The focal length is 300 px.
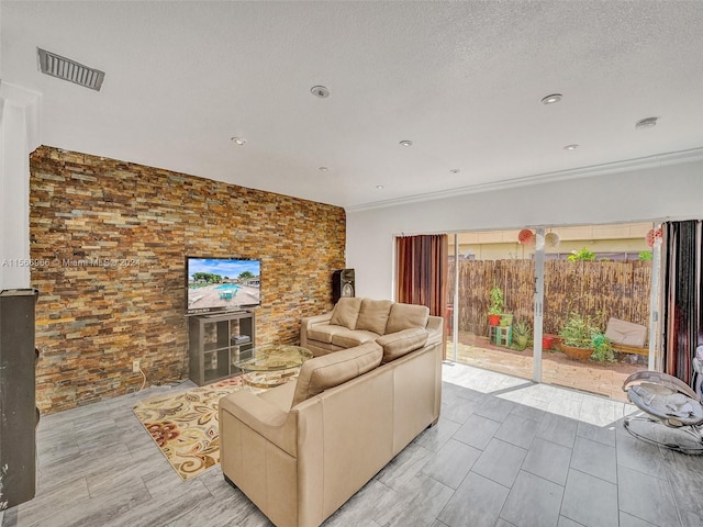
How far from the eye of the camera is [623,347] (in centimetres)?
356

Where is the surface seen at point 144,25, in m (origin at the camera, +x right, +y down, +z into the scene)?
(-1.00, -1.15, 1.45)

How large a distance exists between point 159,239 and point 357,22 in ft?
11.0

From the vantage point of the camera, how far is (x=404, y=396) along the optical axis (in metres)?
2.28

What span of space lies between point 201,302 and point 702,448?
512cm

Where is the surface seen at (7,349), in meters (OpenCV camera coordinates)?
(-1.49, 0.37, 1.29)

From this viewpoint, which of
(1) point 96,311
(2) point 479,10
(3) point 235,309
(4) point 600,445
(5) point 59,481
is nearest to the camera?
(2) point 479,10

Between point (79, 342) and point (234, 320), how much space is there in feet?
5.26

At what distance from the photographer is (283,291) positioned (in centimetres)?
504

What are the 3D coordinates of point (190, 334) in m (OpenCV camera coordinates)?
(-2.07, 0.91, 3.85)

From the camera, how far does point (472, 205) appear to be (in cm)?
450

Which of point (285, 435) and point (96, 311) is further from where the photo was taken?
point (96, 311)

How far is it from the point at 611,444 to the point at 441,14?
3465mm

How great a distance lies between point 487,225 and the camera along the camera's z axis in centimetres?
436

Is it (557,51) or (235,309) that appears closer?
(557,51)

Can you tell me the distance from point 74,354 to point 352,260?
4.25 meters

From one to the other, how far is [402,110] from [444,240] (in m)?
2.93

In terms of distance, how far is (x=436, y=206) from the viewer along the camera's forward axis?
4887mm

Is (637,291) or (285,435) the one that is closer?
(285,435)

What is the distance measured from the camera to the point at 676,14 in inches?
53.0

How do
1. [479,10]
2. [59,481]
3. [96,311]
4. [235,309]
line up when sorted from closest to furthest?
[479,10] → [59,481] → [96,311] → [235,309]

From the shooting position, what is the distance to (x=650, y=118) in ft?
7.55

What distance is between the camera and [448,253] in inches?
190
